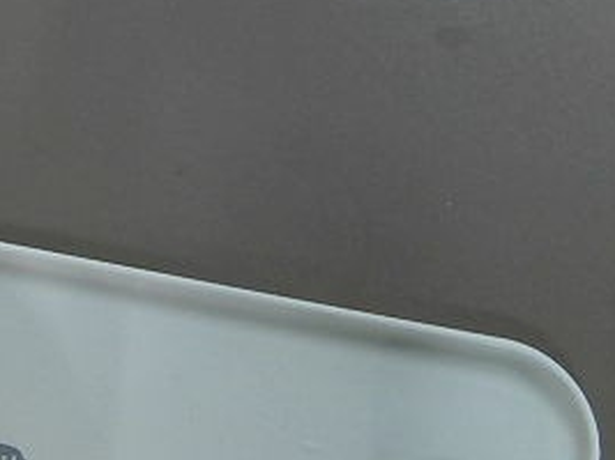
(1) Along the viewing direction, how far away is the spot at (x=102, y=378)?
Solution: 39.1 centimeters
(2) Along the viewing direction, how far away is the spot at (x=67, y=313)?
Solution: 39.3 centimeters
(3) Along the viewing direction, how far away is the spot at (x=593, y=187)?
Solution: 39.3 centimeters
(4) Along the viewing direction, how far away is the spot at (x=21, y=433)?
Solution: 39.0 centimeters
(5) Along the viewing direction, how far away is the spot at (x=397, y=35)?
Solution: 40.2 centimeters
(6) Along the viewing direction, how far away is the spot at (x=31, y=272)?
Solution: 39.5 centimeters
